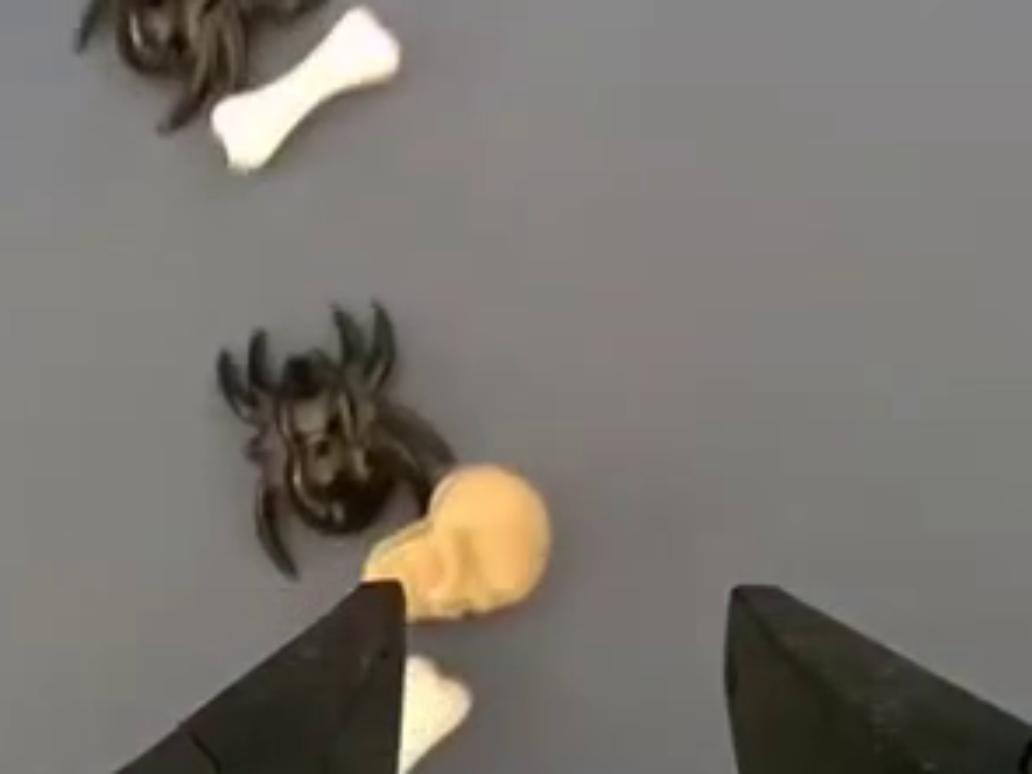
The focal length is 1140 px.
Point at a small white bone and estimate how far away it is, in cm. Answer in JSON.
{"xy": [351, 64], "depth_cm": 14.2}
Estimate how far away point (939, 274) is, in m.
0.14
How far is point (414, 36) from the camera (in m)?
0.15
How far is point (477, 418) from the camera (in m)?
0.14
